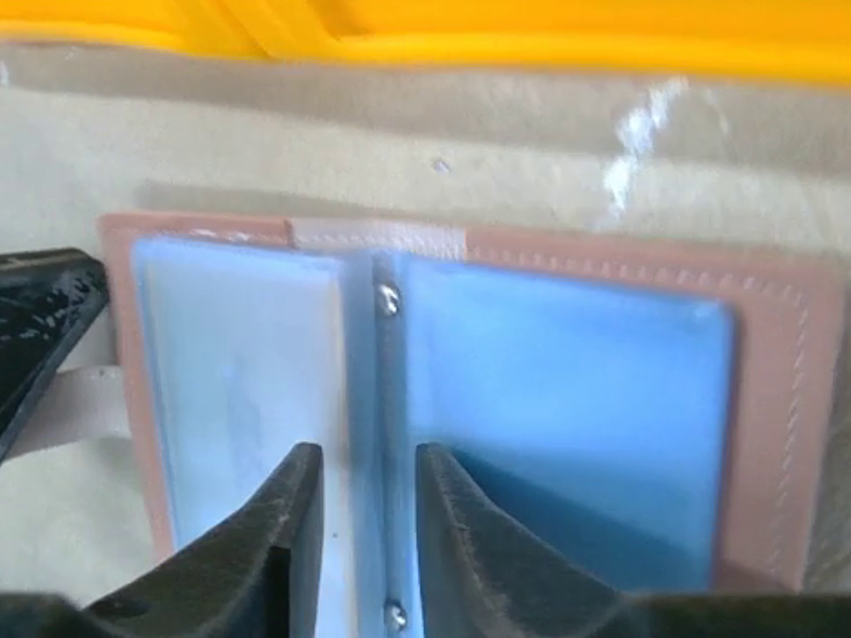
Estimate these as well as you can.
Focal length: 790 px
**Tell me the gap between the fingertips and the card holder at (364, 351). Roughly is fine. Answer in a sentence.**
The card holder at (364, 351) sits 0.02 m from the gripper's fingertips.

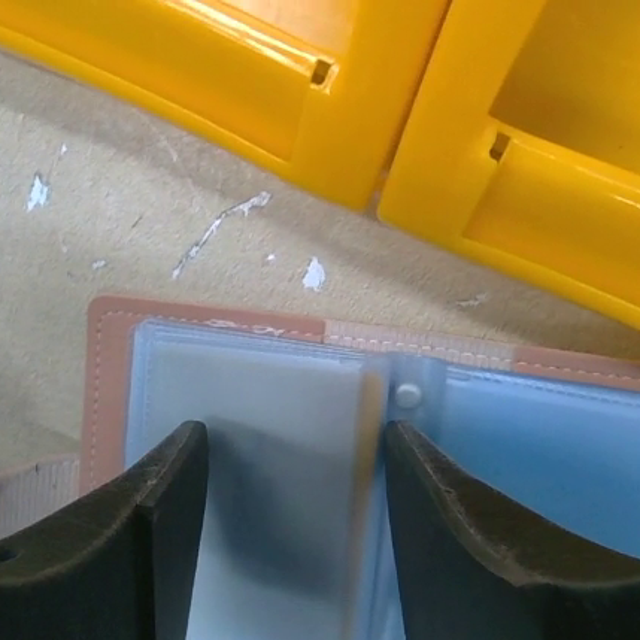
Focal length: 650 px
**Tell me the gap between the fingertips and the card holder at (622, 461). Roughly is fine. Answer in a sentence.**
The card holder at (622, 461) sits 0.07 m from the gripper's fingertips.

